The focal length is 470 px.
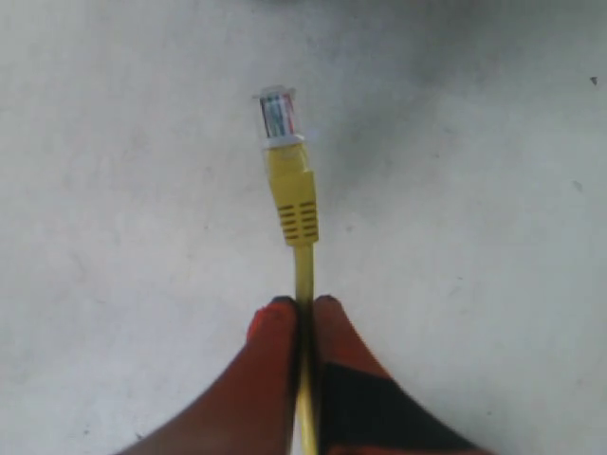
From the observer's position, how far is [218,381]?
0.254ft

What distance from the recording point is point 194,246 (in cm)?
15.8

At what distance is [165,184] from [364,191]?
0.225 feet

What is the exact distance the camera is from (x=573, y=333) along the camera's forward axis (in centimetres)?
18.0

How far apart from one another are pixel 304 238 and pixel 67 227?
3.35 inches

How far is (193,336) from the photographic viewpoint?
160 millimetres

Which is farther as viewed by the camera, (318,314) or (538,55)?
(538,55)

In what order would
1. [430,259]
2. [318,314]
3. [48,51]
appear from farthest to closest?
[430,259], [48,51], [318,314]

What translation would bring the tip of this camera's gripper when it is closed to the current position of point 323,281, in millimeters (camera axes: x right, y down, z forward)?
(6, -5, 46)

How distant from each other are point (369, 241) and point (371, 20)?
3.03 inches

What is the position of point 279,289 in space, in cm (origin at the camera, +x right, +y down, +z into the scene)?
(-0.8, 2.9, 16.3)

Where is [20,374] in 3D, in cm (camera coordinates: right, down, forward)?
(-9.2, 5.5, 15.4)

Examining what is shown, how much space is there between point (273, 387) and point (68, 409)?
11.5 centimetres

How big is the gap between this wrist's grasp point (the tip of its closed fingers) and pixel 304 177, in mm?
40

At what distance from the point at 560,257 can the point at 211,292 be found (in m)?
0.130

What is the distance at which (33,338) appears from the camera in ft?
0.503

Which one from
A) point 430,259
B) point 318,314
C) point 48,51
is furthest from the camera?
point 430,259

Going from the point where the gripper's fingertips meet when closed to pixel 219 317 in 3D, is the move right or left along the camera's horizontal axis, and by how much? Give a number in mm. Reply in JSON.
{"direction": "left", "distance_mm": 30}

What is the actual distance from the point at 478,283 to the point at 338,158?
70 millimetres

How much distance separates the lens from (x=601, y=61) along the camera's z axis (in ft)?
0.573

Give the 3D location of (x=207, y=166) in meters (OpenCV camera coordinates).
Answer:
(-0.032, -0.014, 0.157)

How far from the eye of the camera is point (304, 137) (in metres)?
0.161

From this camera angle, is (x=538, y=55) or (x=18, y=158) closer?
(x=18, y=158)

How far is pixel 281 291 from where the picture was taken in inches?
6.42

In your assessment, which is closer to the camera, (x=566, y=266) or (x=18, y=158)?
(x=18, y=158)

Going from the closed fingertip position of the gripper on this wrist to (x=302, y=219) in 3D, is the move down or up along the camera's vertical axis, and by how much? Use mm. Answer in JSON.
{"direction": "up", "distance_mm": 29}

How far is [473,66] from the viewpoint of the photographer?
16.8 cm
